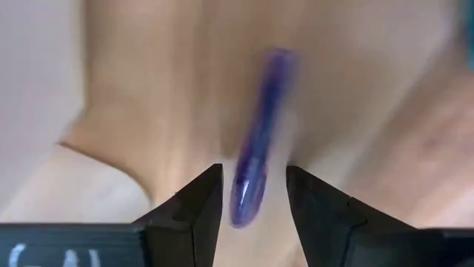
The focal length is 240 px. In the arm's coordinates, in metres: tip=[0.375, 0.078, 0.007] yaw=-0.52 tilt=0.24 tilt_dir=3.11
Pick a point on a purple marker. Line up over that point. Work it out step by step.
Purple marker: at (255, 141)
Where the gripper would land: (261, 176)
Error right in the picture ~ -0.003 m
Error up in the picture ~ 0.017 m
Picture right, in the arm's axes = (cos(yaw), sin(yaw)) = (cos(-0.52), sin(-0.52)) = (0.868, -0.497)
Picture up, in the arm's axes = (-sin(yaw), cos(yaw)) = (0.497, 0.868)
Move = error right * picture right + error up * picture up = -0.003 * (0.868, -0.497) + 0.017 * (0.497, 0.868) = (0.006, 0.016) m
Target = tip + move = (0.375, 0.078) + (0.006, 0.016) = (0.381, 0.094) m
Distance to move = sqrt(0.006**2 + 0.016**2) = 0.017 m
Lined up before moving (within 0.02 m)? 0.017 < 0.02, so yes
